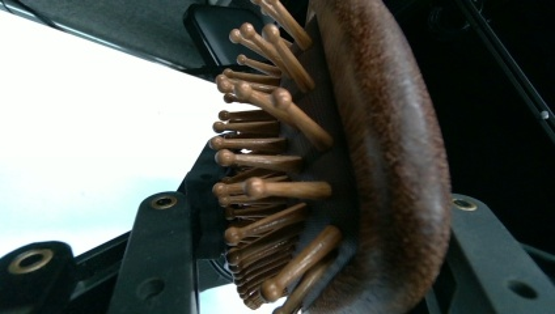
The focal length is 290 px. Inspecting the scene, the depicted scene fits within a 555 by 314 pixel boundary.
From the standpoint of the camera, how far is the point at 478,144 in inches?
40.75

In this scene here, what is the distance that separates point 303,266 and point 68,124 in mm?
302

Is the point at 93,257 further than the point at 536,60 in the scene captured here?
No

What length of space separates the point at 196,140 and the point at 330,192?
1.086ft

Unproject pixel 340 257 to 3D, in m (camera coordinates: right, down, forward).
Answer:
(0.015, 0.024, 0.067)

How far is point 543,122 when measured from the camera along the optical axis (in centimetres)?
90.8

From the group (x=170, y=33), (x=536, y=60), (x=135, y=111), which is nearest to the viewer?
(x=135, y=111)

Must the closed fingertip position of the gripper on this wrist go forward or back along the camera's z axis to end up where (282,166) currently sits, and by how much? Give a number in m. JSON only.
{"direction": "back", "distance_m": 0.030}

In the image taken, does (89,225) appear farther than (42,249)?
Yes

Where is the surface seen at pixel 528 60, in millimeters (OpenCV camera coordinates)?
(827, -319, 931)

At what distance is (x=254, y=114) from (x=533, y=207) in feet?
3.980

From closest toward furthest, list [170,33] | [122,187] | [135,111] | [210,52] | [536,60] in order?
[122,187], [135,111], [210,52], [536,60], [170,33]

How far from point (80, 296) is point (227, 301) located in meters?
0.277

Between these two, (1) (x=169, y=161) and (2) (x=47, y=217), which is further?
(1) (x=169, y=161)

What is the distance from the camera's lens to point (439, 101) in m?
1.117

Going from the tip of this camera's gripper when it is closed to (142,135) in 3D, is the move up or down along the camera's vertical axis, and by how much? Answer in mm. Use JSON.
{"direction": "up", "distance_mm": 27}

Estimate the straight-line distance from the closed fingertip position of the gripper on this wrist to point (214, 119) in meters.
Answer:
0.326

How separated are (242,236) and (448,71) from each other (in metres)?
1.278

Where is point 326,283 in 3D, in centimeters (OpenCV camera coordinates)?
(1.2, 3.2, 7.2)

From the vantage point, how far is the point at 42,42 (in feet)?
1.016

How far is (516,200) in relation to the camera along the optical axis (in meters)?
0.964

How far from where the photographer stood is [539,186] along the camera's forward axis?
92.7 centimetres

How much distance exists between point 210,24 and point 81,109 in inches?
27.83

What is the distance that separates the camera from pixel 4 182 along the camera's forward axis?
22.5 centimetres

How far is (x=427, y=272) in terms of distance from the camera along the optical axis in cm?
5.2

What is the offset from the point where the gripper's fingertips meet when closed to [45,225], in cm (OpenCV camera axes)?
(-20.0, 5.4, 11.9)

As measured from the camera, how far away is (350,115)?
6.0 centimetres
